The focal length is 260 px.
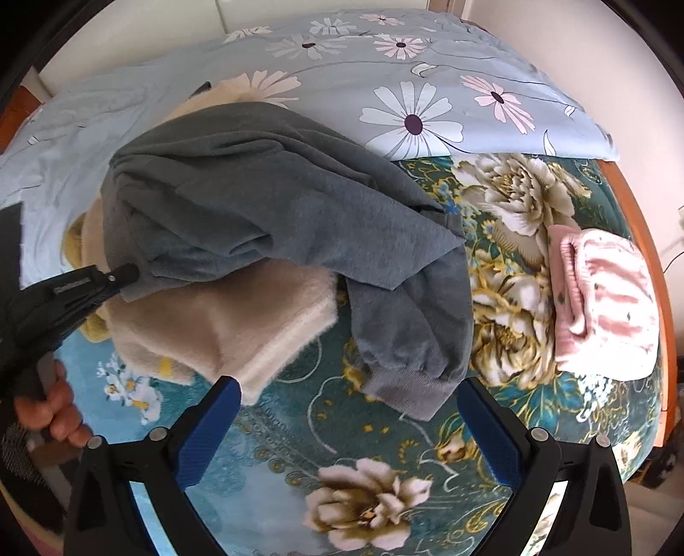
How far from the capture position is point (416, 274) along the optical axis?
0.302 m

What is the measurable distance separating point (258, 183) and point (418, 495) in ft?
1.298

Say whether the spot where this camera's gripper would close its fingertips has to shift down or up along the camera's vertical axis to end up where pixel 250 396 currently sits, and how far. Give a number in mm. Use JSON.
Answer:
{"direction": "down", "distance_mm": 71}

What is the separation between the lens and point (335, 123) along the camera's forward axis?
12.39 inches

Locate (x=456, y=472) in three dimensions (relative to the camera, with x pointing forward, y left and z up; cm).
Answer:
(25.7, -14.2, -22.3)

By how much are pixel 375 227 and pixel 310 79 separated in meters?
0.328

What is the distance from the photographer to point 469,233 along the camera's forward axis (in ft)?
1.054

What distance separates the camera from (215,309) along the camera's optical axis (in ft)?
0.818

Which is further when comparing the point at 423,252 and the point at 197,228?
the point at 423,252

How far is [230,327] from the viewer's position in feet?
0.816

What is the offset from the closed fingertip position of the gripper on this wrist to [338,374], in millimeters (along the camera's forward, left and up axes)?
(164, 8, -52)

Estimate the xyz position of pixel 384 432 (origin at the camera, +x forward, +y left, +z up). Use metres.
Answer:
(0.276, -0.047, -0.158)

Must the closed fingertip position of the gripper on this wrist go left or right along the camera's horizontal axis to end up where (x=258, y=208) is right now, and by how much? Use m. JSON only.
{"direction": "left", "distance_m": 0.077}

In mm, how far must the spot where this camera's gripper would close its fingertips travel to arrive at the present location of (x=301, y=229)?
145

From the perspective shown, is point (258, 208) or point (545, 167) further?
point (545, 167)

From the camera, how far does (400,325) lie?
0.262 m

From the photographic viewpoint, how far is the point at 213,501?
0.256 m

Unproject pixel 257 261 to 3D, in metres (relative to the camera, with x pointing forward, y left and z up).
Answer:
(0.264, 0.090, 0.037)

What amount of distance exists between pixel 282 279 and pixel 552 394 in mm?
391

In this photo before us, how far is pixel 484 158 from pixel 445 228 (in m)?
0.197

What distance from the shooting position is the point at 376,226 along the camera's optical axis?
25.0 cm

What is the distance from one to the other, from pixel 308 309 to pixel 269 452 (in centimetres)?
18.8

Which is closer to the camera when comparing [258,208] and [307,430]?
[258,208]

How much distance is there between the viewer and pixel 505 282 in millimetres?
305

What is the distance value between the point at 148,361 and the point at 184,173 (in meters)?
0.208
